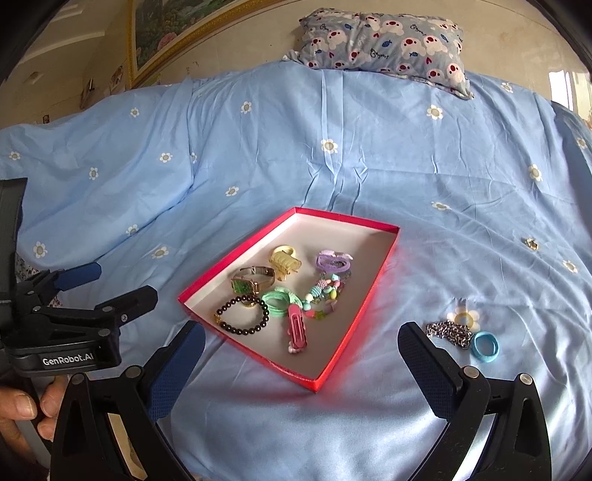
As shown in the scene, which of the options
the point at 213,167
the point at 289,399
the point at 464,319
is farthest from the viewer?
the point at 213,167

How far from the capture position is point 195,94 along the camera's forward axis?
80.6 centimetres

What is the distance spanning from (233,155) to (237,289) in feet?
1.907

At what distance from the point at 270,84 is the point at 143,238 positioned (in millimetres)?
612

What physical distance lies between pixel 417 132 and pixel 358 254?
42.4cm

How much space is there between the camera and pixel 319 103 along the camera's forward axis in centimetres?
58.5

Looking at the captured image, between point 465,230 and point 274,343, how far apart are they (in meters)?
0.377

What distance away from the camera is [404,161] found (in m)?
0.529

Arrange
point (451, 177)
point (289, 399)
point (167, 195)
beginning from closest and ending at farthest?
1. point (289, 399)
2. point (451, 177)
3. point (167, 195)

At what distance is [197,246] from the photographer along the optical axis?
0.464 metres

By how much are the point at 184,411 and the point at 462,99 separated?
2.786ft

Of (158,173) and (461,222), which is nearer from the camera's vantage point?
(461,222)

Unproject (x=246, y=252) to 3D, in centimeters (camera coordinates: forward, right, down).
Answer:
(37.0, -8.0, 2.0)

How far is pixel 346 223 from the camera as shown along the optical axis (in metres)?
0.410

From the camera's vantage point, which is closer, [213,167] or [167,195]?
[167,195]

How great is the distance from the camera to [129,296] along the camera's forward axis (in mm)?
121

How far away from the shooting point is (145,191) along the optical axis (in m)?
0.669

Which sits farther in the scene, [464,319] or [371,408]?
[464,319]

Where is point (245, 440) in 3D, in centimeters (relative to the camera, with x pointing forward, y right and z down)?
(13.1, -4.2, 16.0)

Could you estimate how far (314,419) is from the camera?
0.460 feet

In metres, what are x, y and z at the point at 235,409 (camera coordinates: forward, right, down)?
(0.157, -0.054, 0.146)

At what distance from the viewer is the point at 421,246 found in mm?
339

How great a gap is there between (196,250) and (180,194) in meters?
0.440
